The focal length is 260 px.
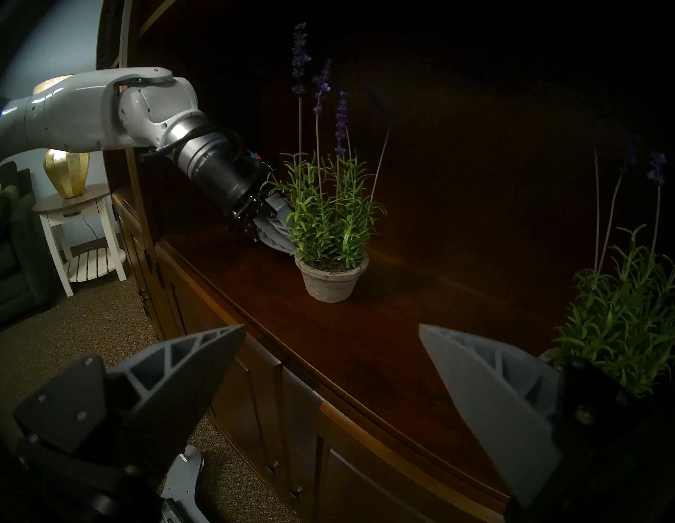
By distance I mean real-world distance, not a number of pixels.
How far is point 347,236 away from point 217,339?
0.230 metres

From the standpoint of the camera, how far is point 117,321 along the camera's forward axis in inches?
49.81

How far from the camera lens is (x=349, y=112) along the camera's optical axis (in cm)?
44.4

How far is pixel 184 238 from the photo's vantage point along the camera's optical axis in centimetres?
50.5

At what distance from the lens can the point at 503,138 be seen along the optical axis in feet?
1.005

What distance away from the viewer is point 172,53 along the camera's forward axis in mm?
403

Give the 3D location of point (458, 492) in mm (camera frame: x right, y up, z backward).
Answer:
(98, -182, -163)

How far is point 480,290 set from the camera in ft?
1.303

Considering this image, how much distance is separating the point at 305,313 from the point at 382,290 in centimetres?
12.6

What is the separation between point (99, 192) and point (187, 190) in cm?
149.1

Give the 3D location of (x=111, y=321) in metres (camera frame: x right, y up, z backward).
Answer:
(-1.236, -0.350, -1.257)

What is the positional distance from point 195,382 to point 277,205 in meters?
0.277

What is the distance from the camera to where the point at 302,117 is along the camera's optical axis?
515mm

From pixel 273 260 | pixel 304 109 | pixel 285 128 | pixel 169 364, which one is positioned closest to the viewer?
pixel 169 364

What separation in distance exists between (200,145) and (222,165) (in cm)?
4.1

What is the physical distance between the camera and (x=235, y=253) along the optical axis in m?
0.461

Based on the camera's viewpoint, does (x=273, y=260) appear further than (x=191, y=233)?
No

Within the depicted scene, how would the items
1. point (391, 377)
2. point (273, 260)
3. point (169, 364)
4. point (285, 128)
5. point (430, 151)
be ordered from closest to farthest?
1. point (169, 364)
2. point (391, 377)
3. point (430, 151)
4. point (273, 260)
5. point (285, 128)

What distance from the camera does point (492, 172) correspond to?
0.332 meters

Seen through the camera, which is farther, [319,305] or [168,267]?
[168,267]

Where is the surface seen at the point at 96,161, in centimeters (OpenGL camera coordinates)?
(-176.9, 73.1, -159.9)

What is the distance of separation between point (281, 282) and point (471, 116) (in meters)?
0.361

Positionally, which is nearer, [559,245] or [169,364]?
[169,364]
